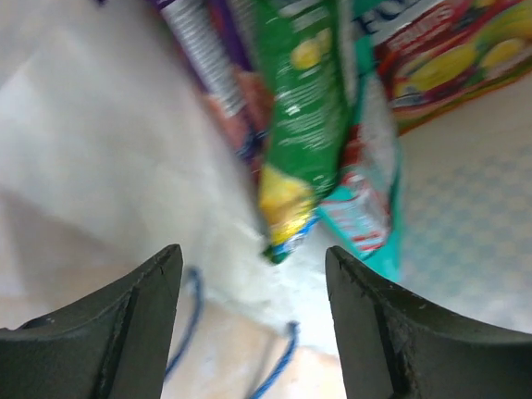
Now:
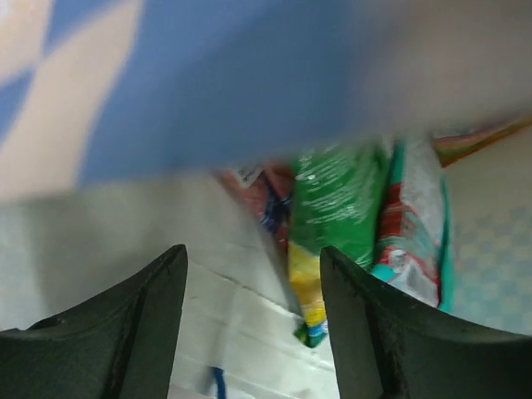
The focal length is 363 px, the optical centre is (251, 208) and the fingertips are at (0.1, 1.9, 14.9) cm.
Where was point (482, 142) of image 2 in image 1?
[432, 113]
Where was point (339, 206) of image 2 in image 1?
[309, 129]
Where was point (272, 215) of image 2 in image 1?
[248, 148]
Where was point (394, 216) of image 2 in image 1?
[354, 149]
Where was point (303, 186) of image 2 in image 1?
[278, 108]
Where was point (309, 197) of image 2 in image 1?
[283, 118]
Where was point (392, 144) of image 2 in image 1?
[356, 94]
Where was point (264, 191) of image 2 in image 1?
[244, 122]
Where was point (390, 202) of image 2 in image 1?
[351, 139]
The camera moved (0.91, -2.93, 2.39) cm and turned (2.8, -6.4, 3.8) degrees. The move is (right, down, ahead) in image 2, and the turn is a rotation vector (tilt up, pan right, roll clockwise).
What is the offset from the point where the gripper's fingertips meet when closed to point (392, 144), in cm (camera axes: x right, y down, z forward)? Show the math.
Same point in image 1: (356, 94)
Lens distortion: small
Corrected for the turn = (356, 94) rotated by (-2.8, 6.4, -3.8) degrees = (392, 101)
Shift in y = 101 - 144 = -43 px
Pixels from centre = 101 - 208 = -107 px
Depth = (focal length * move down - pixels from centre * move ahead) / shift = (363 * (-2.93) - (-107) * 2.39) / (-43) = (-1063.59 - (-255.73)) / (-43) = -807.86 / (-43) = 18.8 cm
Right of the camera = (x - centre x) * depth / focal length = (392 - 251) * 18.8 / 363 = 7.3 cm
Down from the camera = (y - centre y) * depth / focal length = (144 - 208) * 18.8 / 363 = -3.3 cm
From the fingertips = (right, down, depth) - fingertips = (7.3, -3.3, 18.8) - (0.1, 1.9, 14.9) = (7.2, -5.2, 3.9) cm
If I closed now, would that point be between the fingertips? no
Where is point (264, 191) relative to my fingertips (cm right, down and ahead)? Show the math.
Same point in image 1: (244, 122)
Lens distortion: small
Corrected for the turn = (244, 122) rotated by (-2.8, 6.4, -3.8) degrees = (279, 140)
Shift in y = 140 - 191 = -51 px
Pixels from centre = 140 - 208 = -68 px
Depth = (focal length * move down - pixels from centre * move ahead) / shift = (363 * (-2.93) - (-68) * 2.39) / (-51) = (-1063.59 - (-162.52)) / (-51) = -901.07 / (-51) = 17.7 cm
Right of the camera = (x - centre x) * depth / focal length = (264 - 251) * 17.7 / 363 = 0.6 cm
Down from the camera = (y - centre y) * depth / focal length = (191 - 208) * 17.7 / 363 = -0.8 cm
From the fingertips = (right, down, depth) - fingertips = (0.6, -0.8, 17.7) - (0.1, 1.9, 14.9) = (0.5, -2.7, 2.8) cm
If I closed now, would that point be between the fingertips? no
